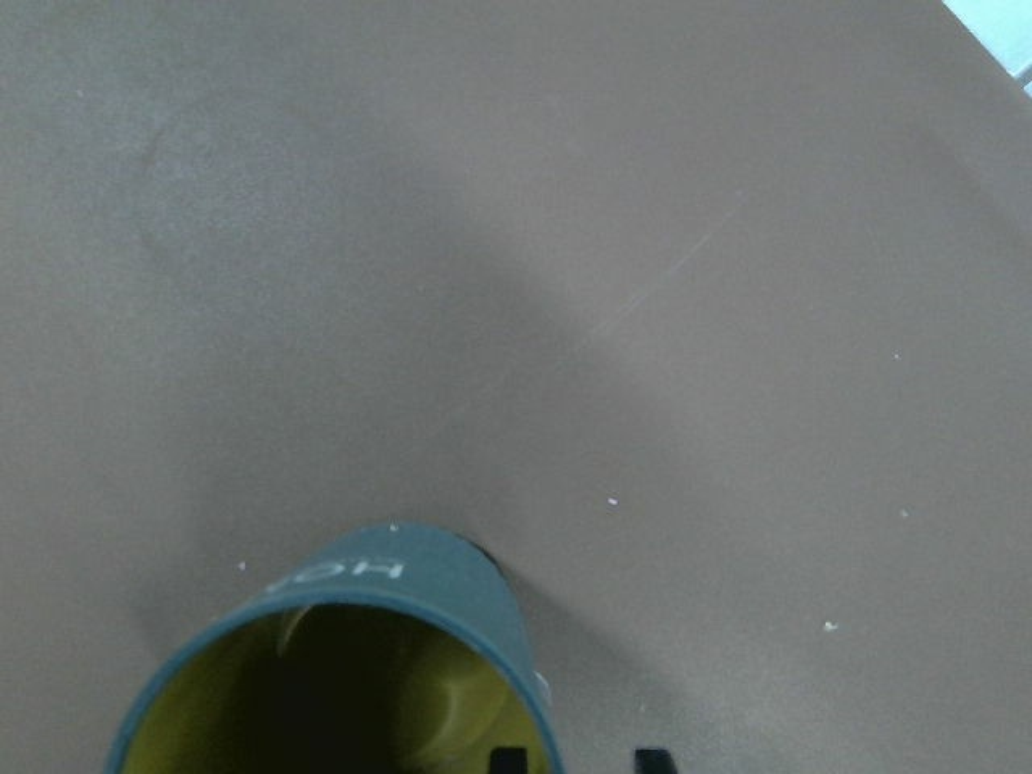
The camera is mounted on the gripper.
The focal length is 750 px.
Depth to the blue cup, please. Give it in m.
About 0.224 metres.
